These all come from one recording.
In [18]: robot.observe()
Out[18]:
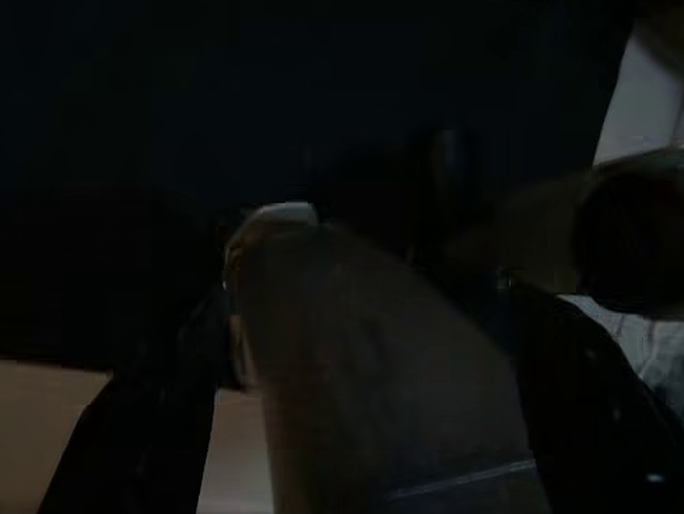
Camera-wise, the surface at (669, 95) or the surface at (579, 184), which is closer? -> the surface at (579, 184)
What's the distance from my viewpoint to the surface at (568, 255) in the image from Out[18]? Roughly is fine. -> ~16in
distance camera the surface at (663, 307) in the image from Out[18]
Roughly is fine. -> ~13in
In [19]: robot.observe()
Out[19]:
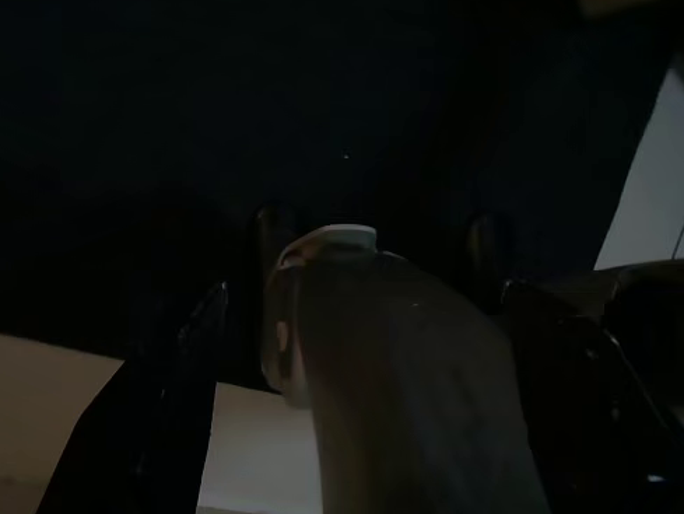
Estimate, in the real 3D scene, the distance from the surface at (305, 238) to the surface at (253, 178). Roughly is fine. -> ~12in
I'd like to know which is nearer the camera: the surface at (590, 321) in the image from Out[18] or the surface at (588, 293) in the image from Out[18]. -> the surface at (590, 321) in the image from Out[18]
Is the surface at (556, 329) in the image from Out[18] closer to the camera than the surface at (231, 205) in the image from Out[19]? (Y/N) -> Y
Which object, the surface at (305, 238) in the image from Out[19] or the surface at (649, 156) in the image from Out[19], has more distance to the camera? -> the surface at (649, 156) in the image from Out[19]
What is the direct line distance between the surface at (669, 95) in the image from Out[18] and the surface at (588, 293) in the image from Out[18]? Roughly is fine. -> ~22in
